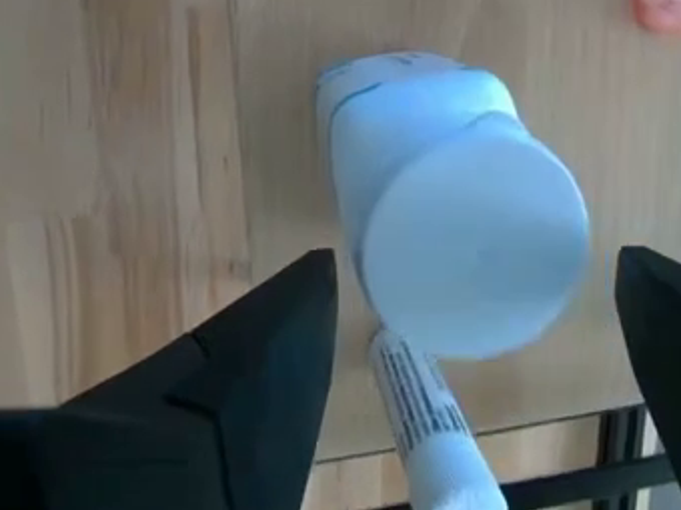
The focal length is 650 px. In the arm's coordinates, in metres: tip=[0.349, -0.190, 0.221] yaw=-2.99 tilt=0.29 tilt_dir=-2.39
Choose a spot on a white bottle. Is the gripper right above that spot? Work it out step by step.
White bottle: pixel (453, 235)
Where the gripper would land: (489, 274)
Error right in the image ~ -0.008 m
Error up in the image ~ 0.008 m
Image right, in the arm's axes = (cos(yaw), sin(yaw)) = (cos(-2.99), sin(-2.99)) = (-0.989, -0.151)
Image up, in the arm's axes = (-sin(yaw), cos(yaw)) = (0.151, -0.989)
Move = error right * image right + error up * image up = -0.008 * (-0.989, -0.151) + 0.008 * (0.151, -0.989) = (0.009, -0.007) m
New position = tip + move = (0.349, -0.190) + (0.009, -0.007) = (0.358, -0.197) m
Length of the move = sqrt(0.009**2 + (-0.007)**2) = 0.011 m
Lined up (within 0.02 m)? 0.011 < 0.02, so yes
